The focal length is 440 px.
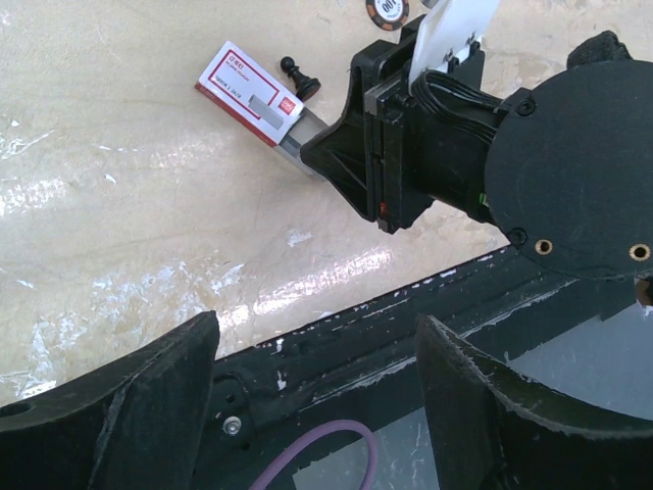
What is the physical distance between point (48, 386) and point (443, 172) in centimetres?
27.6

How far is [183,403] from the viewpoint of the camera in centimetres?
11.3

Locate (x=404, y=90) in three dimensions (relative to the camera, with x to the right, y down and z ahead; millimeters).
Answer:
(34, -68, 192)

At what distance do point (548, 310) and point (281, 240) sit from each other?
297 millimetres

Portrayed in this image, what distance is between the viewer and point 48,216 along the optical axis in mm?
276

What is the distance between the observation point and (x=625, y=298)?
497 millimetres

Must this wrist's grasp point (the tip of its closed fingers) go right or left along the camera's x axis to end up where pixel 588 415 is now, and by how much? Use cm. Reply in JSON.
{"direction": "right", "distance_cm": 4.3}

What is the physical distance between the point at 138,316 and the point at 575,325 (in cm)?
43.5

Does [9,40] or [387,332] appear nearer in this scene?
[9,40]

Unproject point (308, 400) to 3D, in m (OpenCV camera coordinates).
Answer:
(-0.014, 0.125, 0.351)

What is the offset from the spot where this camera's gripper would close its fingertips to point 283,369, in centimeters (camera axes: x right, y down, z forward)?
(-3.0, 7.1, 19.3)

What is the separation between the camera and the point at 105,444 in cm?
7.6

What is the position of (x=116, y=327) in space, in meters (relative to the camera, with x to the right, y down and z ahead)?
(-0.140, 0.055, 0.296)

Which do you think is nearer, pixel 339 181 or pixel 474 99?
pixel 474 99

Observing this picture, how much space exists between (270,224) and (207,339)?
205mm

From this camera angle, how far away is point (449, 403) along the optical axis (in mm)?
104

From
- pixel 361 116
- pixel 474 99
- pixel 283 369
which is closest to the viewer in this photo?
pixel 474 99

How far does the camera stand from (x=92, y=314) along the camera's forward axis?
0.952ft

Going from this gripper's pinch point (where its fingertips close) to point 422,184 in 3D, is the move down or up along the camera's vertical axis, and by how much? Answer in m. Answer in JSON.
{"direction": "up", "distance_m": 0.056}

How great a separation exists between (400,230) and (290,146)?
0.394 feet

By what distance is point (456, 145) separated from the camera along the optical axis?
0.196 m

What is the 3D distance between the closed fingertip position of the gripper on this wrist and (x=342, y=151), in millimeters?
148

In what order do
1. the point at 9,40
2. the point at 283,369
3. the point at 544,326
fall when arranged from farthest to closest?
the point at 544,326 → the point at 283,369 → the point at 9,40

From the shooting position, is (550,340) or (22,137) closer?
(22,137)

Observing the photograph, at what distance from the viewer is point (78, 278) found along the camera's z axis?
11.24 inches

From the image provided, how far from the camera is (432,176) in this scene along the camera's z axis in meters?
0.210

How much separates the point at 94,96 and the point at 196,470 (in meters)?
0.264
